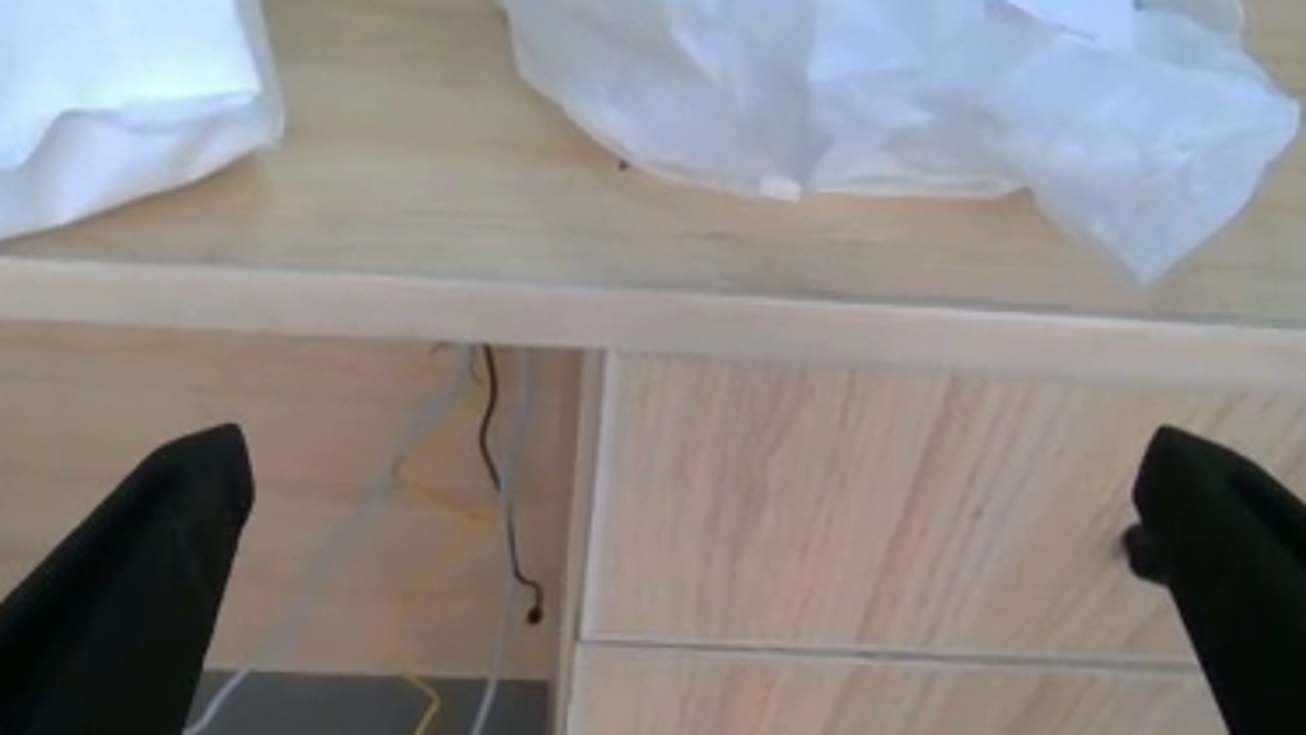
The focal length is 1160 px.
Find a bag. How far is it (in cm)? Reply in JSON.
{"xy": [863, 15], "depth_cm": 22.8}
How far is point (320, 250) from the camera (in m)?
0.281
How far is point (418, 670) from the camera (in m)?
1.284
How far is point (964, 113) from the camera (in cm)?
24.1
